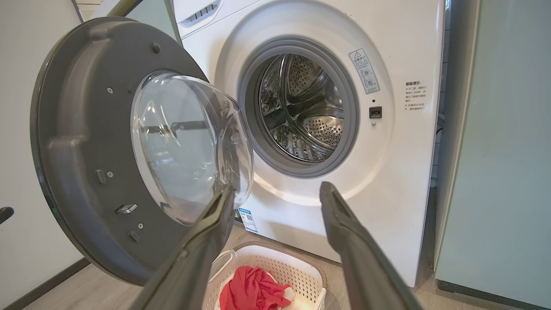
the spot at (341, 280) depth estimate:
60.9 cm
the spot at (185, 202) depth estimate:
31.2 cm
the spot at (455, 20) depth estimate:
28.0 cm
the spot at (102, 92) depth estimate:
22.6 cm
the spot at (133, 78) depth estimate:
26.1 cm
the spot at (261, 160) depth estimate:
63.9 cm
